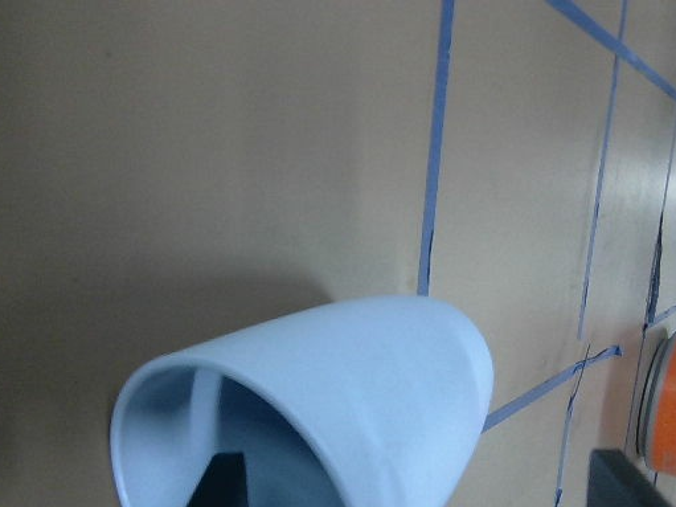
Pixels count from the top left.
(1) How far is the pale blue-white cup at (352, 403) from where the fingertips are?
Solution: About 0.031 m.
